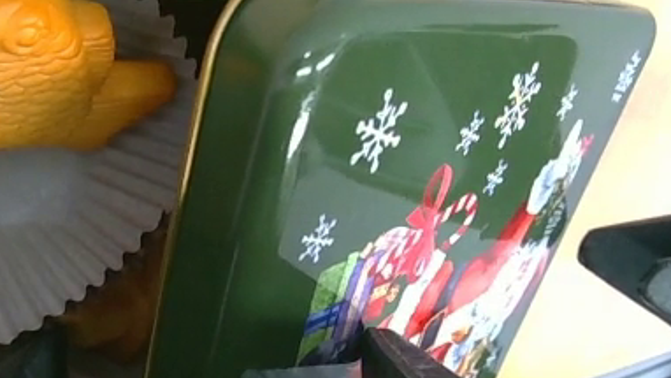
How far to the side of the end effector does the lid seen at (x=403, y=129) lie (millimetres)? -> Roughly 34 millimetres right.
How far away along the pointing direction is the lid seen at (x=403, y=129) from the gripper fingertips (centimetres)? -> About 1.0 centimetres along the axis.
